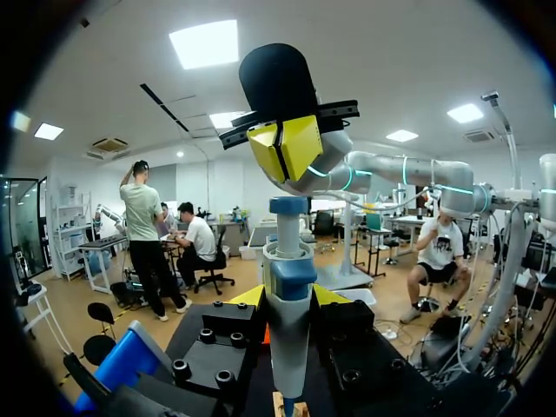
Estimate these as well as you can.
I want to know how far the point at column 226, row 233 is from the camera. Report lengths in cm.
385.6cm

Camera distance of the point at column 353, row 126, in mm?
3259mm

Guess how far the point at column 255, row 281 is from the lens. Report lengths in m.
2.631m

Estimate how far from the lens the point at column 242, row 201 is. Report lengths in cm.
511.5cm

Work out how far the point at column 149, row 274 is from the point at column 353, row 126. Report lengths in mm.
4089mm

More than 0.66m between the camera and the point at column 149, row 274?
Yes

